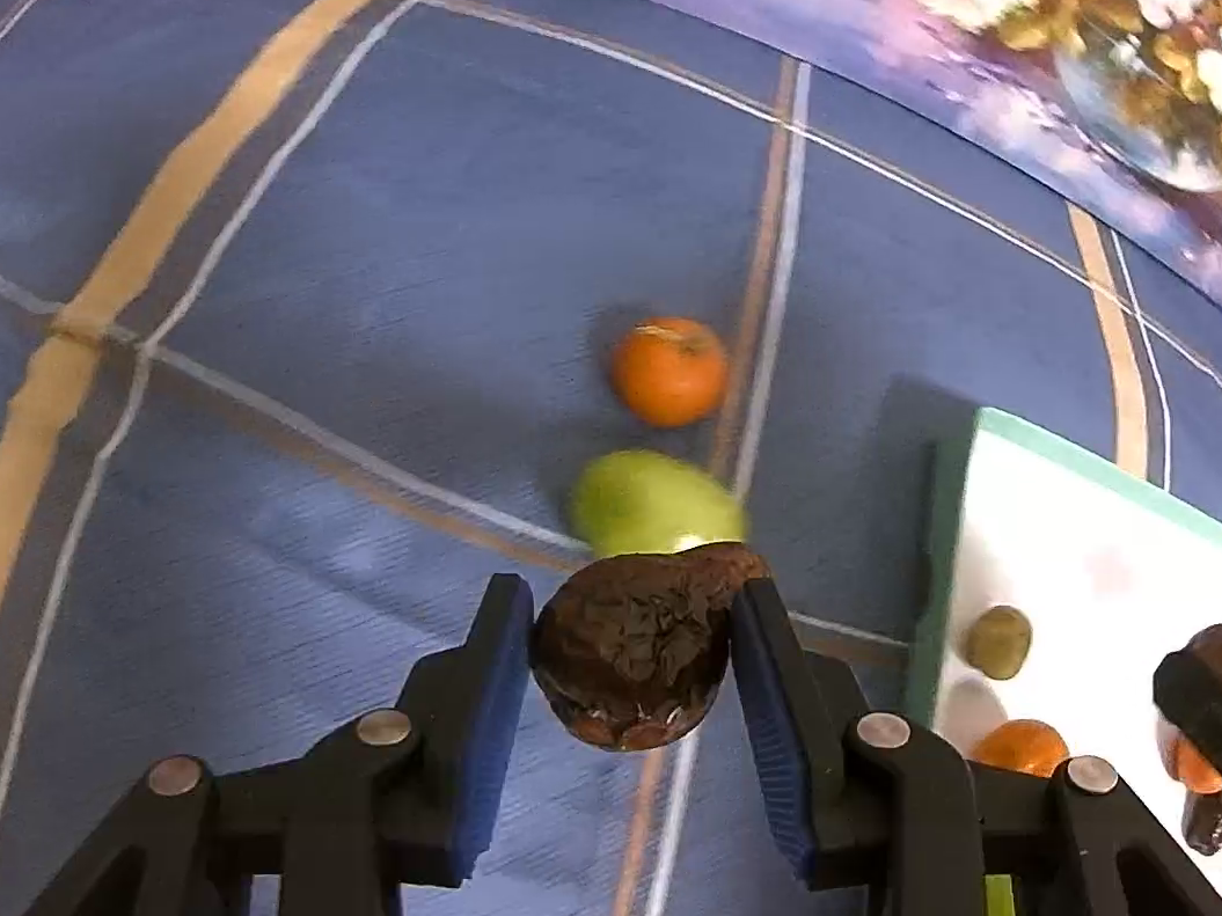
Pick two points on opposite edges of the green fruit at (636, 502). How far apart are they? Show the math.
Actual span: about 4.6 cm
Opposite edges: (569, 507), (731, 496)
Span in the image = sqrt((731 - 569)^2 + (507 - 496)^2) = 162 px
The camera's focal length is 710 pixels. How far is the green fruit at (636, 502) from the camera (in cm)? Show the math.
Depth = focal length * actual span / span in the image = 710 * 4.6 / 162 = 20.2 cm
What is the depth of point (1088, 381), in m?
0.30
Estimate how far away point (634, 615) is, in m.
0.11
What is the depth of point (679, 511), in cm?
19.3
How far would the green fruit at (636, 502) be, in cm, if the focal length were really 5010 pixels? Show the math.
Depth = focal length * actual span / span in the image = 5010 * 4.6 / 162 = 142.3 cm
